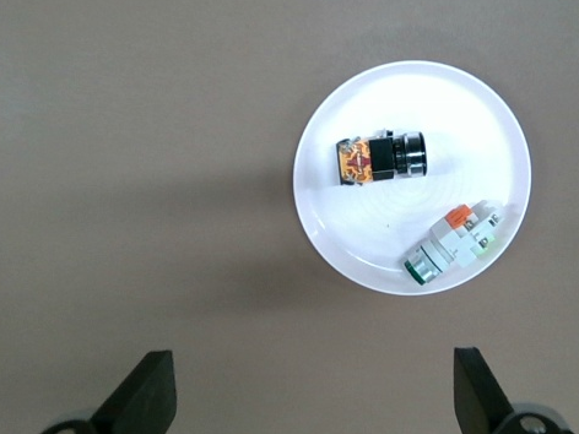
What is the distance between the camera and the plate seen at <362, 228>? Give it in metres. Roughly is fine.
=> Seen from the camera, the plate seen at <362, 228> lies at a depth of 0.39 metres.
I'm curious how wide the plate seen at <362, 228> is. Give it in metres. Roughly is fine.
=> The plate seen at <362, 228> is approximately 0.19 metres in width.
